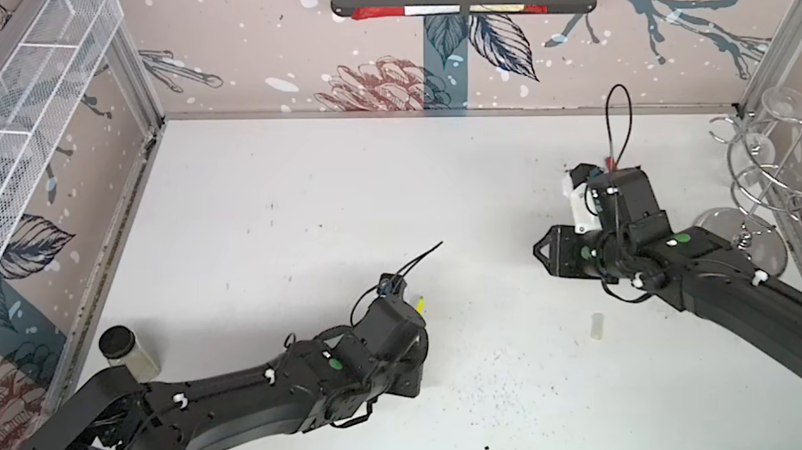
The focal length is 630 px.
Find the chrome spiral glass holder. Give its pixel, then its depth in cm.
(784, 159), 116.2 cm
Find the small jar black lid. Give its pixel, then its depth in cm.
(118, 342), 84.4 cm
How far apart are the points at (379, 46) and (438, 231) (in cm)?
37.1
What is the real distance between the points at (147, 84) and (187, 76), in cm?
8.6
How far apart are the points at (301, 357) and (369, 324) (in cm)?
8.9
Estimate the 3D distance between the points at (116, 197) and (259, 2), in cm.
45.6
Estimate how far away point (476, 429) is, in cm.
85.3
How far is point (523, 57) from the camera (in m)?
1.199
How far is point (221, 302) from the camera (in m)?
0.973
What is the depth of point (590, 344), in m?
0.930
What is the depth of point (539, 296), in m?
0.975
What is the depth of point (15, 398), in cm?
86.8
